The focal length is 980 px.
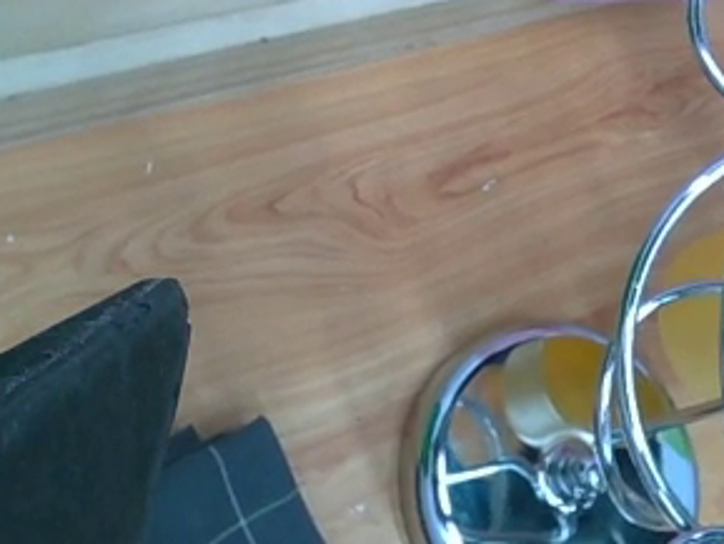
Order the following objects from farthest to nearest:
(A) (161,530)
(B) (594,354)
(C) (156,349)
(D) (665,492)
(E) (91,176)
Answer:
(B) (594,354), (E) (91,176), (A) (161,530), (D) (665,492), (C) (156,349)

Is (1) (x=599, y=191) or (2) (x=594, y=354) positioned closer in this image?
(2) (x=594, y=354)

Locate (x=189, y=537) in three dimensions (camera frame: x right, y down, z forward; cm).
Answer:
(-6.4, 9.9, 38.4)

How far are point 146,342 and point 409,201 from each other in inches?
13.51

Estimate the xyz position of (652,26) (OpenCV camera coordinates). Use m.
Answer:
(0.171, -0.144, 0.554)

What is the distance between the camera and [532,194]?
1.634ft

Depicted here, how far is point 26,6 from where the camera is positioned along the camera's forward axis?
0.439 meters

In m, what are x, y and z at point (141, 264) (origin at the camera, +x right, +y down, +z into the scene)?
(-0.093, -0.004, 0.429)

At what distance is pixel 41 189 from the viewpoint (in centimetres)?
42.5

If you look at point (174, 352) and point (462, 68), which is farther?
point (462, 68)

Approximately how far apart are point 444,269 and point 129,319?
34.5 cm

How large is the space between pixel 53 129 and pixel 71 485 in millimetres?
332

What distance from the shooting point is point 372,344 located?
451 millimetres

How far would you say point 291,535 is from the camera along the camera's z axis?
40.1 centimetres

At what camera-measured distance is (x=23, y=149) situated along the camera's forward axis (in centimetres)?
42.7

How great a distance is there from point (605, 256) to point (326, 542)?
20.1 centimetres

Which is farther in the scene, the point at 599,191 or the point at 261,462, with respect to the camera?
the point at 599,191

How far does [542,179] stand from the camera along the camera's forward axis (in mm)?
502

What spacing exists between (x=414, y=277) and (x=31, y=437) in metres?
0.366

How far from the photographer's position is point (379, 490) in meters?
0.433

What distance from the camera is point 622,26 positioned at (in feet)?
1.793

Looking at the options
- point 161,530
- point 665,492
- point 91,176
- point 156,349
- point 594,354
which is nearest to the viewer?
point 156,349

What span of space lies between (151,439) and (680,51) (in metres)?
0.492
